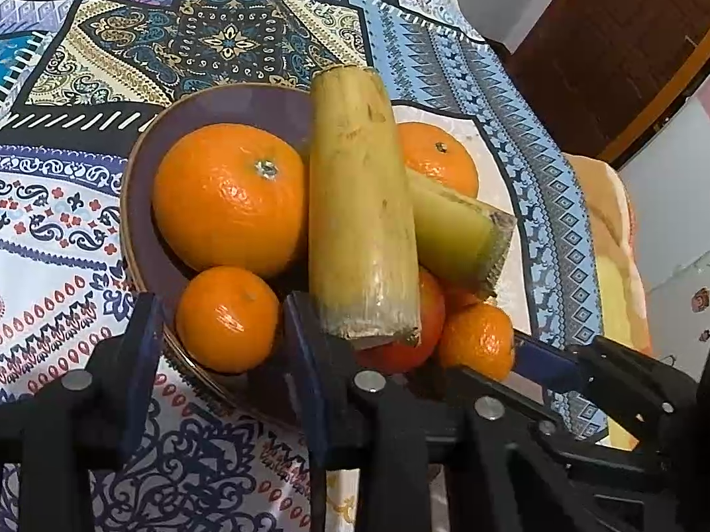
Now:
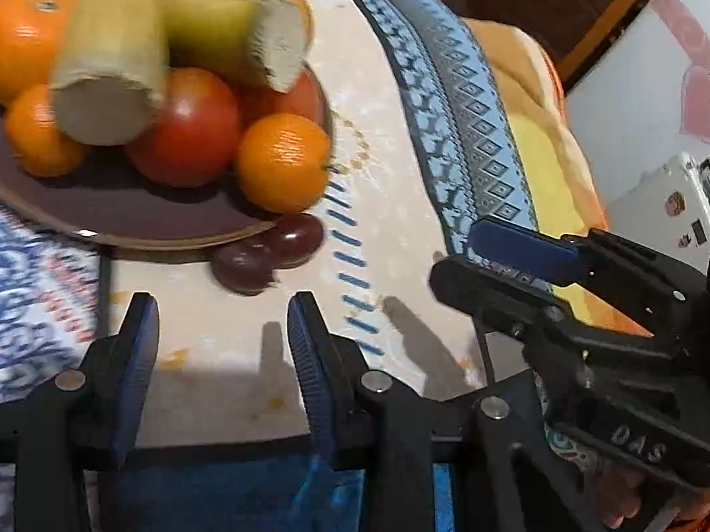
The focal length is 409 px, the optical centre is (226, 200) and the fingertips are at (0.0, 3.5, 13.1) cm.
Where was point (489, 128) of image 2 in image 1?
[582, 277]
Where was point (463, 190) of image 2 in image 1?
[558, 338]
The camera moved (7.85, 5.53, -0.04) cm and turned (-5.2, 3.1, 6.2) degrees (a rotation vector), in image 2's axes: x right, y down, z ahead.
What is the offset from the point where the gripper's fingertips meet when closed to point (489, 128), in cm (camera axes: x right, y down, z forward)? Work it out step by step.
Same point in image 1: (582, 277)
Lens distortion: too large to triangulate
Estimated depth ≈ 22.6 cm
Right of the camera ≈ 17.4 cm
Down from the camera ≈ -4.8 cm
Offset = (right, down, depth) − fingertips = (17.4, -4.8, 22.6) − (0.0, 3.5, 13.1) = (17.4, -8.3, 9.5) cm
Is that point where the fingertips would close? no
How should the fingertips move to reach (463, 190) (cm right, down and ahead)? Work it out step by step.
Same point in image 1: (558, 338)
Lens distortion: too large to triangulate
Estimated depth ≈ 20.9 cm
Right of the camera ≈ 13.8 cm
Down from the camera ≈ -0.6 cm
Offset = (right, down, depth) − fingertips = (13.8, -0.6, 20.9) − (0.0, 3.5, 13.1) = (13.8, -4.1, 7.8) cm
Is that point where the fingertips would close? no
